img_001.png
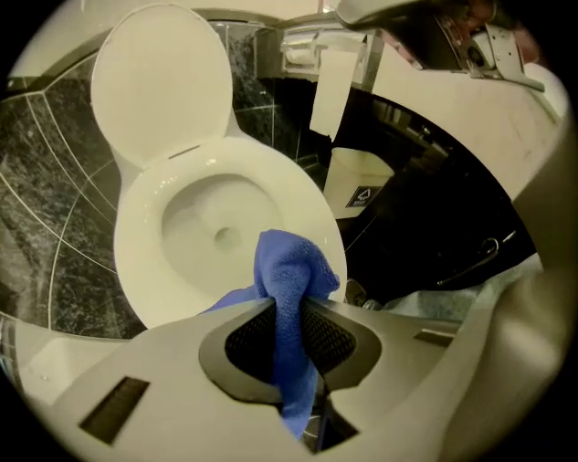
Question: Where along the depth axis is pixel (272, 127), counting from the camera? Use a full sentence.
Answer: The distance from the camera to pixel (272, 127) comes out to 67.5 centimeters.

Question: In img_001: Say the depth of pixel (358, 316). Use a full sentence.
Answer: The estimated depth of pixel (358, 316) from the camera is 6.4 centimeters.

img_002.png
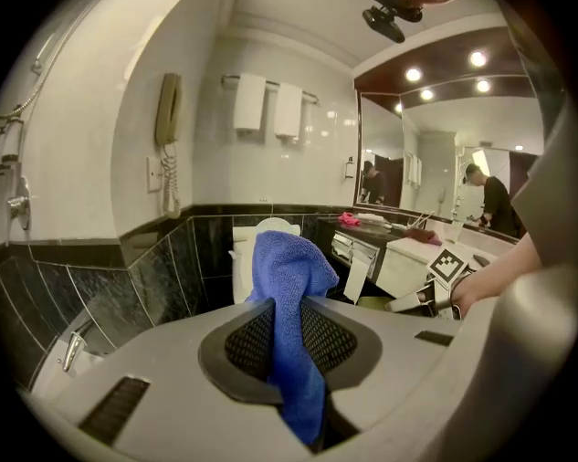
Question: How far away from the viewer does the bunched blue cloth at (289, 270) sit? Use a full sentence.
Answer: The range from the camera to the bunched blue cloth at (289, 270) is 9.7 centimeters.

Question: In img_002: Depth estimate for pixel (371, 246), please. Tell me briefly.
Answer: Pixel (371, 246) sits 61.4 centimeters from the camera.

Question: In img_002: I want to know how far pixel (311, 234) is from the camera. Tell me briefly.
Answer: Looking through the camera, pixel (311, 234) is about 101.7 centimeters away.

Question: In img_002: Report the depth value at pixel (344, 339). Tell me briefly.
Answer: The distance between the lens and pixel (344, 339) is 5.7 centimeters.

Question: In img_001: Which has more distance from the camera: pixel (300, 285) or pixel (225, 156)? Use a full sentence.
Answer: Of the pair pixel (225, 156) and pixel (300, 285), the one farther out is pixel (225, 156).

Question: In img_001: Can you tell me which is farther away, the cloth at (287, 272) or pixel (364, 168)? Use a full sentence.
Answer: Seen from the camera, of the cloth at (287, 272) and pixel (364, 168) the further one is pixel (364, 168).

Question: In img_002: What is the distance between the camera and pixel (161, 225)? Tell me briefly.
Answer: Pixel (161, 225) appears at a camera distance of 32.6 centimeters.

